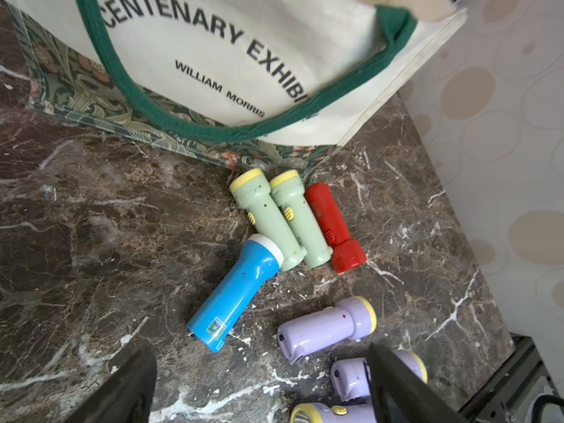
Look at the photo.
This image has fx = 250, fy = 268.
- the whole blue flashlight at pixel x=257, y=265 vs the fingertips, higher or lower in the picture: Higher
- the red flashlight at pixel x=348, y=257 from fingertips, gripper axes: 5 in to the right, then 4 in down, then 8 in forward
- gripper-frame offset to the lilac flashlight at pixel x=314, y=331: 2 in to the right, then 5 in down, then 5 in forward
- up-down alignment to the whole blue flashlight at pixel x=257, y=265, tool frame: 3 in down
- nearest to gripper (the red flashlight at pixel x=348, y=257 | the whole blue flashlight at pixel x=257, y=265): The whole blue flashlight
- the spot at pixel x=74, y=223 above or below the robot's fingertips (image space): Above
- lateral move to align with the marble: 7 in to the left
